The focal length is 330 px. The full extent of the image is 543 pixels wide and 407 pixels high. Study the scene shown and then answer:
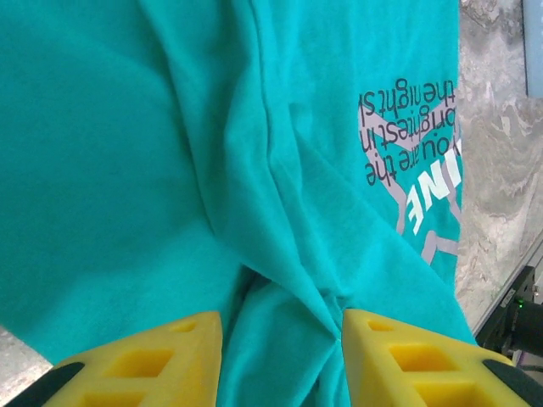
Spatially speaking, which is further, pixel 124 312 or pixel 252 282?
pixel 252 282

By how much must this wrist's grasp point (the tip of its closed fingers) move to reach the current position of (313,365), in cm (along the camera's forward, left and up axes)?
(2.8, -1.2, -2.4)

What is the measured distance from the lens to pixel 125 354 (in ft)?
0.227

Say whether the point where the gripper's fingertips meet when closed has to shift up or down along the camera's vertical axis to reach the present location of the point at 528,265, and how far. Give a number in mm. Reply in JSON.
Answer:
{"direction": "down", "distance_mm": 57}

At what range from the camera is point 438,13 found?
234mm

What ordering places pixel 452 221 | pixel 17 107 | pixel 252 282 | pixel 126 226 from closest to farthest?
pixel 17 107 → pixel 126 226 → pixel 252 282 → pixel 452 221

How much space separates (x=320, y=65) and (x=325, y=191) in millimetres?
66

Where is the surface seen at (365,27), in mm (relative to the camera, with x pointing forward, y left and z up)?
(188, -51, 100)

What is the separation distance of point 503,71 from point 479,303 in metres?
0.254

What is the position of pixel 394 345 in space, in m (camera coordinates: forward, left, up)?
(0.069, -0.025, -0.030)

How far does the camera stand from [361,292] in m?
0.147

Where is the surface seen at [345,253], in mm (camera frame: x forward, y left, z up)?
(144, -30, -22)

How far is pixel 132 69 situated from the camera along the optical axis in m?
0.108

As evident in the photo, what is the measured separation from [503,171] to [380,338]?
39.5 centimetres

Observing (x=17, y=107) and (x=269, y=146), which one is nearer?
(x=17, y=107)

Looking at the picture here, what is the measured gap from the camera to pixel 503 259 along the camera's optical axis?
0.410 metres

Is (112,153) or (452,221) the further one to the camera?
(452,221)

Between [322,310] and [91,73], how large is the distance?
109 millimetres

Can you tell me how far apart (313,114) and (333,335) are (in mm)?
101

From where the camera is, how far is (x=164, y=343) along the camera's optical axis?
71 millimetres

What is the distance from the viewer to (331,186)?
0.475ft

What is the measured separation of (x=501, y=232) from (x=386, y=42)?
1.006 feet

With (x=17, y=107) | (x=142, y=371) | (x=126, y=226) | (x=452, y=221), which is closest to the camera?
(x=142, y=371)

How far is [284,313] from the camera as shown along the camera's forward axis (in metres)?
0.130

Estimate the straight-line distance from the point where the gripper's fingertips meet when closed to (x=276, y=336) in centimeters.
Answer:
3.8

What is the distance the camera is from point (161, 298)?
0.123 metres

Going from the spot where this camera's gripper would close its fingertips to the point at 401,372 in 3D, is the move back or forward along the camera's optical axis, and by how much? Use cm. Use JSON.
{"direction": "back", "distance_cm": 3.4}
